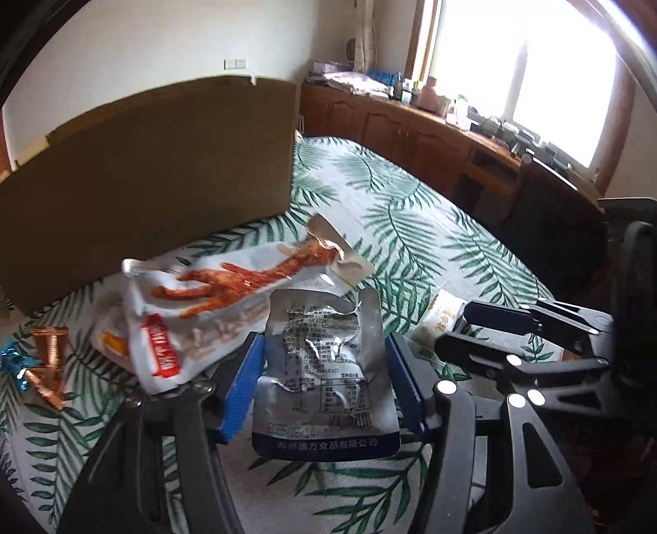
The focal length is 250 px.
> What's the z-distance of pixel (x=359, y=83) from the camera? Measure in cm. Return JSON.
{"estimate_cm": 131.3}
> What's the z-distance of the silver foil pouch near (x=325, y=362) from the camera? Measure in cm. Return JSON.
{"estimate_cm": 10.3}
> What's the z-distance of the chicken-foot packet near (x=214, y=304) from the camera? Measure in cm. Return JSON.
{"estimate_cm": 13.3}
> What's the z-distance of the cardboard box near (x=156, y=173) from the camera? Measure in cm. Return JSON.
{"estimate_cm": 13.1}
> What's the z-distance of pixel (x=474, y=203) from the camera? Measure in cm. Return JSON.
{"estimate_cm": 126.5}
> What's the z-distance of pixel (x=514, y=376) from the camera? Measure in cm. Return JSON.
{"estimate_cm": 8.6}
